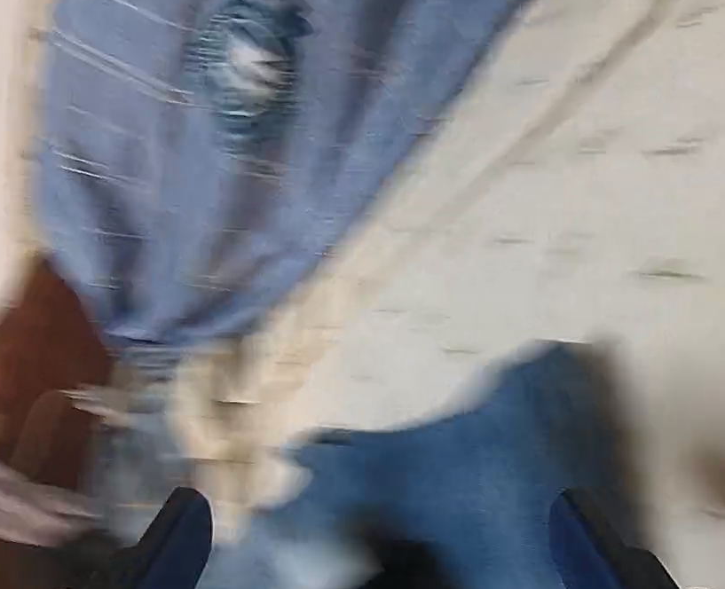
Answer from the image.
**Question:** Pixel (x=552, y=120) — depth?
**Answer:** Approx. 260 mm

**Question:** Is it the case that pixel (x=598, y=329) is closer to the camera than pixel (x=463, y=212)? True or false?
**Answer:** True

**Question:** Estimate how far from the lens pixel (x=22, y=369) is.
**Answer:** Approx. 1008 mm

**Question:** Under 1000 mm from the camera, pixel (x=157, y=181)? True or false?
**Answer:** True

**Question:** Is it more than 1000 mm from the camera to pixel (x=129, y=56)? True or false?
**Answer:** False

**Question:** Say whether pixel (x=67, y=155) is located less than 300 mm from the camera that shot this. True or false?
**Answer:** False

**Question:** What distance is there between pixel (x=552, y=120) and pixel (x=129, y=56)?
**Answer:** Approx. 450 mm

**Question:** How far is it from pixel (x=598, y=329) over to pixel (x=67, y=155)?
**Answer:** Approx. 673 mm

